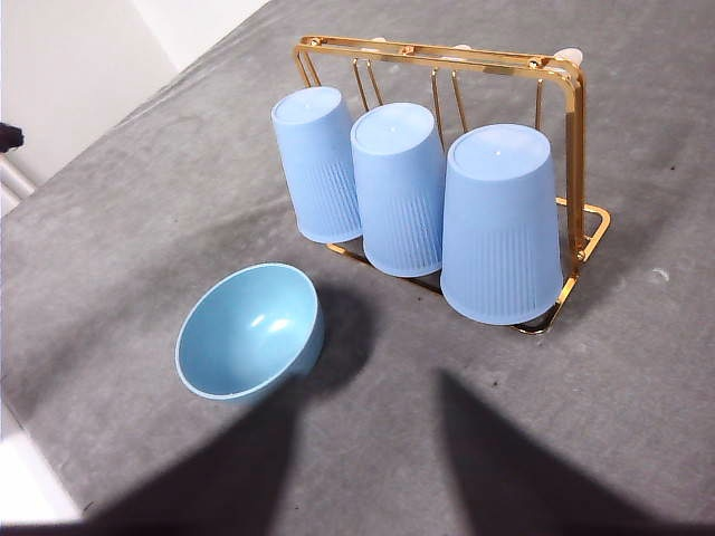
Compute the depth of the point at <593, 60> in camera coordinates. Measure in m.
approximately 0.540 meters

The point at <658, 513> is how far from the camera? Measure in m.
approximately 0.274 meters

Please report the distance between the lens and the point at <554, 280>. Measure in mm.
approximately 318 millimeters

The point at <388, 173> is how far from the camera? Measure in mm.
approximately 331 millimeters

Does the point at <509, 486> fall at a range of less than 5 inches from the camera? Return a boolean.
true

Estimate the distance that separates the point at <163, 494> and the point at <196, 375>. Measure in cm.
approximately 33.0 centimeters

